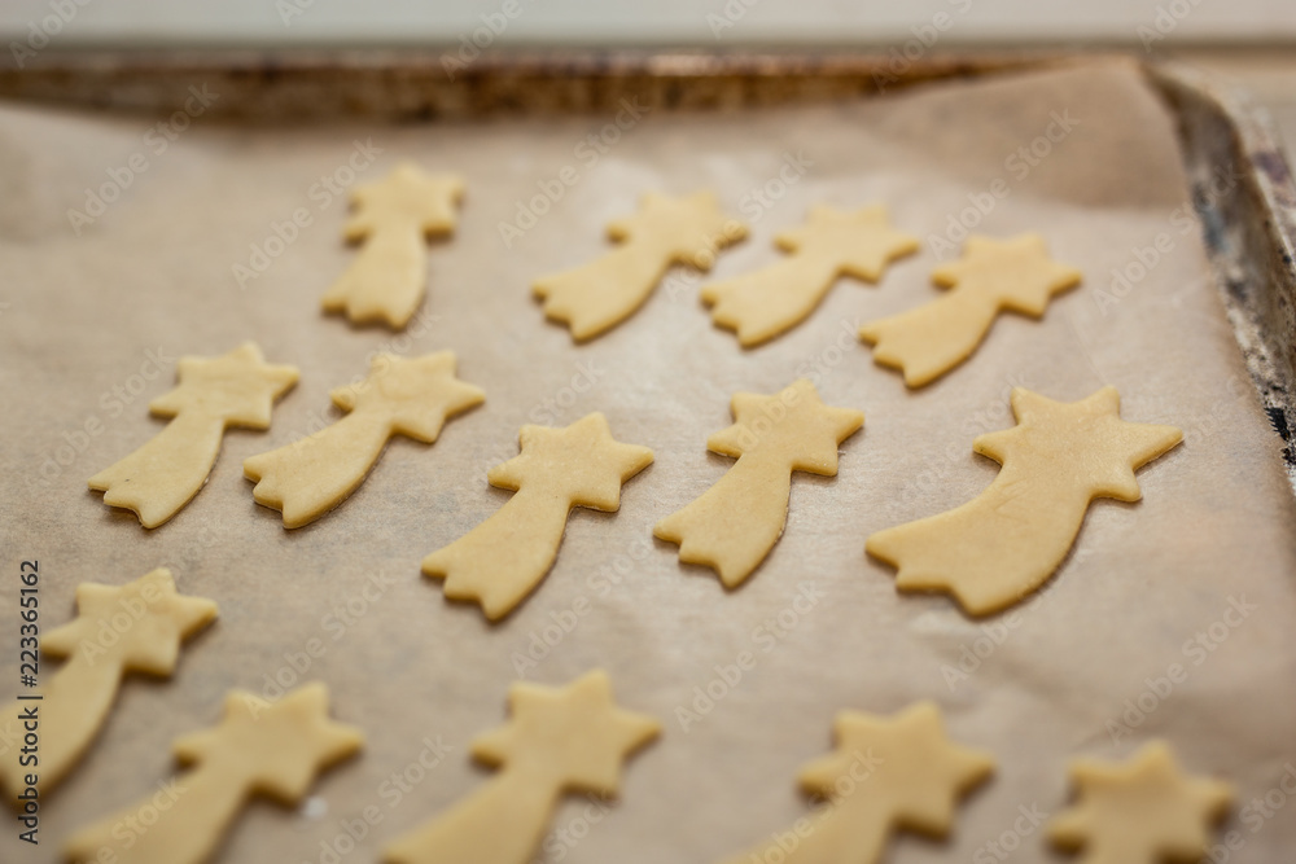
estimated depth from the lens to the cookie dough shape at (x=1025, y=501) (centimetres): 35.5
